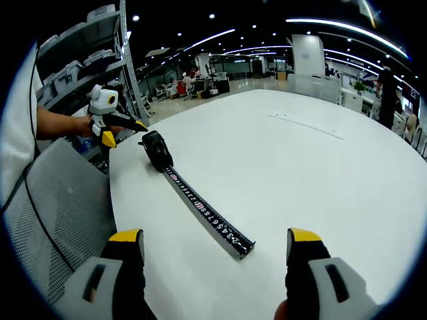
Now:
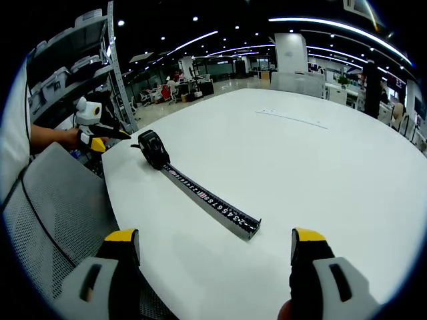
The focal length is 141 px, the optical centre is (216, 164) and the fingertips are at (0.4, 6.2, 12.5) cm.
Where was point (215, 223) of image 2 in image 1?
[209, 237]
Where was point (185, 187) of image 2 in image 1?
[184, 195]
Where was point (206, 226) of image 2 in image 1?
[199, 239]
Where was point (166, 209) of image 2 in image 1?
[163, 215]
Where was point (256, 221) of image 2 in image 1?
[250, 242]
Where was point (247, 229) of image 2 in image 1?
[240, 250]
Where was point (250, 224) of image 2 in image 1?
[243, 245]
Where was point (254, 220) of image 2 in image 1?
[248, 241]
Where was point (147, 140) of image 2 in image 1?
[150, 141]
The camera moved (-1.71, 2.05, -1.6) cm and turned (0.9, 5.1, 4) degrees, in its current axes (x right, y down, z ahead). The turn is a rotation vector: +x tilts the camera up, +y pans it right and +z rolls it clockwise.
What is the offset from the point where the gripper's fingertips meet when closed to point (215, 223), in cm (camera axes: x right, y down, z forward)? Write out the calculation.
Same point in image 1: (209, 237)
Lens distortion: too large to triangulate
Depth: about 19.1 cm
Right of the camera: about -0.1 cm
Down from the camera: about 8.5 cm
Offset = (right, down, depth) - fingertips = (-0.1, 8.5, 19.1) - (0.4, 6.2, 12.5) = (-0.5, 2.3, 6.6) cm
If I closed now, would that point be between the fingertips? no
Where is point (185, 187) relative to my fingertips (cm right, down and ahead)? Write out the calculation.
Same point in image 1: (184, 195)
Lens distortion: small
With the camera's turn undone = (184, 195) rotated by (-0.9, -5.1, -4) degrees = (173, 201)
Shift in y = 201 - 187 = 14 px
Pixels from centre = 201 - 164 = 37 px
Depth = (focal length * move down - pixels from centre * move ahead) / shift = (141 * 2.05 - 37 * (-1.6)) / 14 = (289.05 - (-59.2)) / 14 = 348.25 / 14 = 24.9 cm
Right of the camera = (x - centre x) * depth / focal length = (185 - 216) * 24.9 / 141 = -5.5 cm
Down from the camera = (y - centre y) * depth / focal length = (187 - 164) * 24.9 / 141 = 4.1 cm
Offset = (right, down, depth) - fingertips = (-5.5, 4.1, 24.9) - (0.4, 6.2, 12.5) = (-5.9, -2.1, 12.4) cm
If I closed now, would that point be between the fingertips? no
